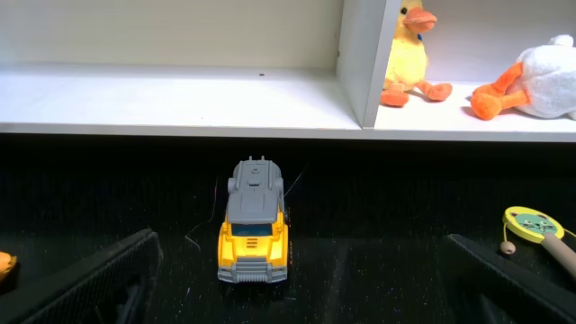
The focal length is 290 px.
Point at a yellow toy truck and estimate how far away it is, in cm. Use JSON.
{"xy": [253, 239], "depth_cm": 23.2}
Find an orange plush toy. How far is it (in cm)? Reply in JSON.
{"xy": [417, 21], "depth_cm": 33.3}
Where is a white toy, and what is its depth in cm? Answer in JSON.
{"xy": [535, 88], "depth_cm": 30.6}
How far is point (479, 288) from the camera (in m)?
0.077
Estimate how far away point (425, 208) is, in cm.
34.3
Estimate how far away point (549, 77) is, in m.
0.299
